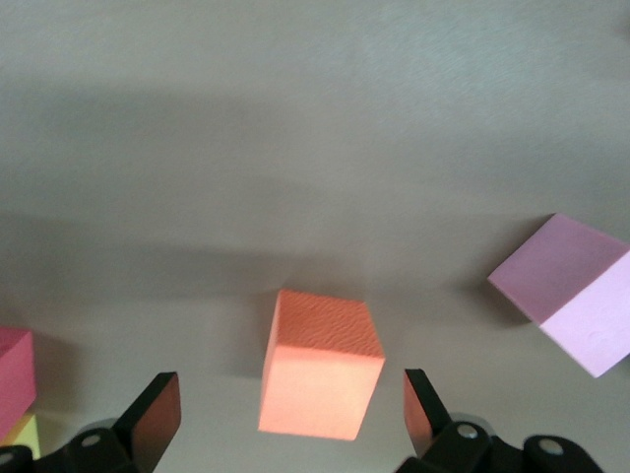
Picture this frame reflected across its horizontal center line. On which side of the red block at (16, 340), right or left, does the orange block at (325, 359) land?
Right.
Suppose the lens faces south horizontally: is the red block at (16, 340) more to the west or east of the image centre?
East.
